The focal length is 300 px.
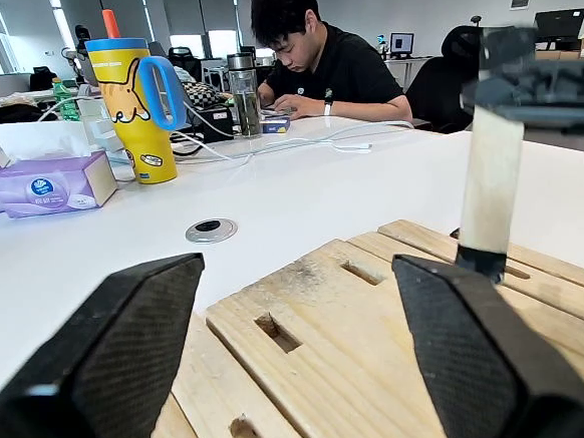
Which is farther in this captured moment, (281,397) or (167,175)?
(167,175)

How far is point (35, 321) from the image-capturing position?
234 millimetres

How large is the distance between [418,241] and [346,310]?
116 millimetres

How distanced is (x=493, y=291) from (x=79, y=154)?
1.738 ft

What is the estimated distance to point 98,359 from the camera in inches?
2.04

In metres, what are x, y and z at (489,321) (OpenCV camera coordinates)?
(0.037, 0.019, 0.056)

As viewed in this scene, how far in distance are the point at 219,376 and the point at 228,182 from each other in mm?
377

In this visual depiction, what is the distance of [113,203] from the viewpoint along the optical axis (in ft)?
1.478

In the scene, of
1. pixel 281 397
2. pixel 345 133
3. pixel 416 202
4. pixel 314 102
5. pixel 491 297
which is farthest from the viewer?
pixel 314 102

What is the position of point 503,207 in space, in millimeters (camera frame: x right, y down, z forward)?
(118, -6, 170)

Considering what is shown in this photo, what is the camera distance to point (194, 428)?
0.447 feet

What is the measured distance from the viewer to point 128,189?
503 mm

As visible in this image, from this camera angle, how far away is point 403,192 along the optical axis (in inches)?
16.62

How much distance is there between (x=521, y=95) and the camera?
0.494 ft

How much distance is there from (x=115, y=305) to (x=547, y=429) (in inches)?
3.07

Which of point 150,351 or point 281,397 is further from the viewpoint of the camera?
point 281,397

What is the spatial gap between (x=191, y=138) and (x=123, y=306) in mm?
748

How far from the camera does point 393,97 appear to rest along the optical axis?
0.988 m

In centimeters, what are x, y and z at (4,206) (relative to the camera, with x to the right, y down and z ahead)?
(-38.8, -1.6, 41.4)

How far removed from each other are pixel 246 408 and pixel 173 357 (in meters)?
0.088

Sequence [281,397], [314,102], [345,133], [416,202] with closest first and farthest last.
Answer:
[281,397] < [416,202] < [345,133] < [314,102]

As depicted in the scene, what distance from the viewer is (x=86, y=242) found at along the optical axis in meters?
0.349

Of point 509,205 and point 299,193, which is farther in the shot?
point 299,193
